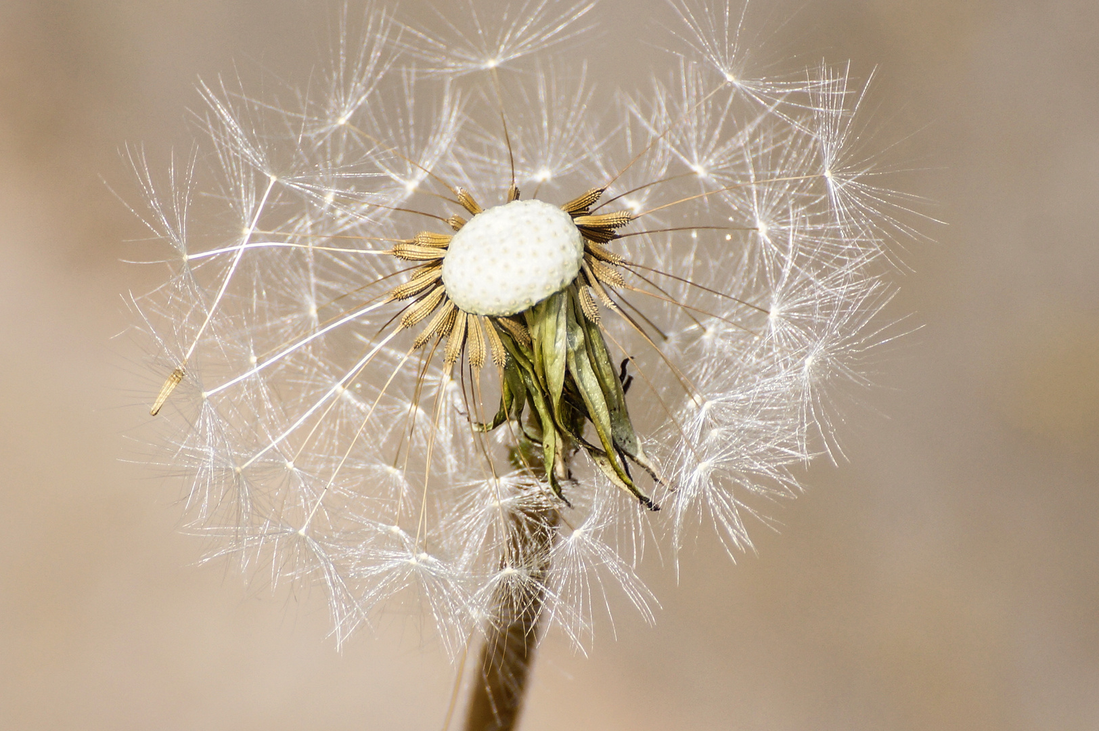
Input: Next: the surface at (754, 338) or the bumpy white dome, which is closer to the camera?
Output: The bumpy white dome
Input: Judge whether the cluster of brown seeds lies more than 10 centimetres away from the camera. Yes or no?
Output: No
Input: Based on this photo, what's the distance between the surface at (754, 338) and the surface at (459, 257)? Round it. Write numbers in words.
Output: Three centimetres
